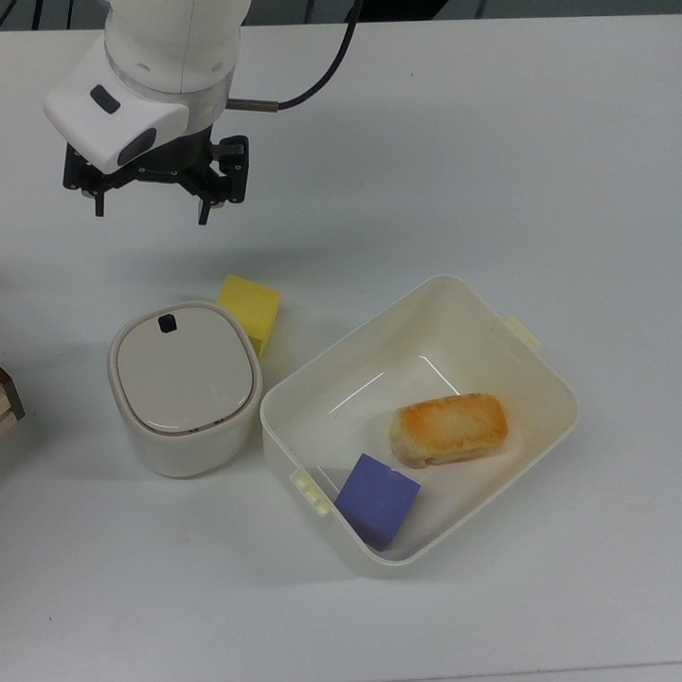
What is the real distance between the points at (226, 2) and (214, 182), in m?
0.245
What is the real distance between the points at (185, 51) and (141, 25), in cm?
3.1
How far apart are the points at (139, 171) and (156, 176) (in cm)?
2.4
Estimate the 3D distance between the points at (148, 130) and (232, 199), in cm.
17.3
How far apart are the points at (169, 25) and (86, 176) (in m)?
0.234
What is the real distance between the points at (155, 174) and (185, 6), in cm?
22.1
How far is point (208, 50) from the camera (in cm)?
50.2
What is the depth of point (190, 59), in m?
0.505
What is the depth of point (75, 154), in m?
0.646
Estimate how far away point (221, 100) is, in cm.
56.4
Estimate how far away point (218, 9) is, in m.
0.469
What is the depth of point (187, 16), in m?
0.466
